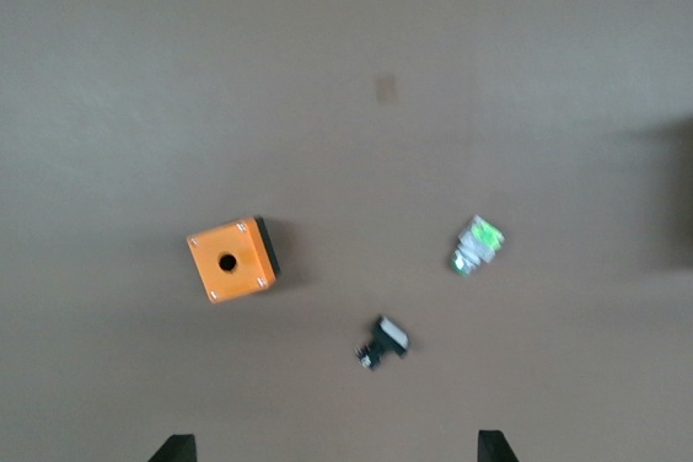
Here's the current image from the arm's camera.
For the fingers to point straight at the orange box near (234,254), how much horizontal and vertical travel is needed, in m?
left 0.139 meters, up 0.040 meters

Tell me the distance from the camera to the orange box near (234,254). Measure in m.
approx. 0.521 meters

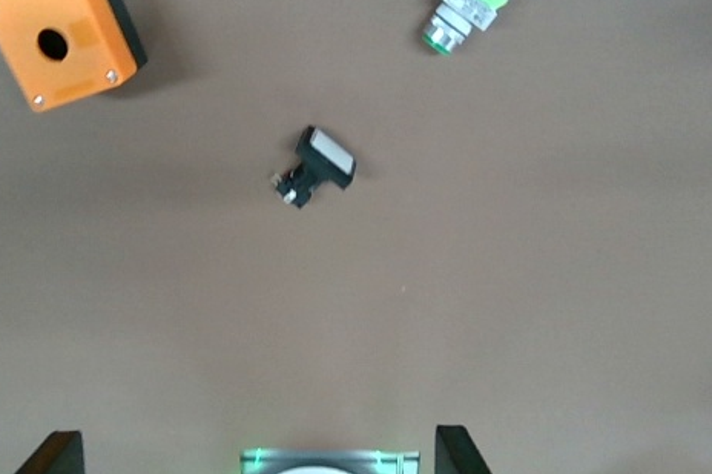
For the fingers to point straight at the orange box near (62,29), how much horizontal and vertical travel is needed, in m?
left 0.145 meters, up 0.164 meters

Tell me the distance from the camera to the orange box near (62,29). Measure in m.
approx. 0.385 meters

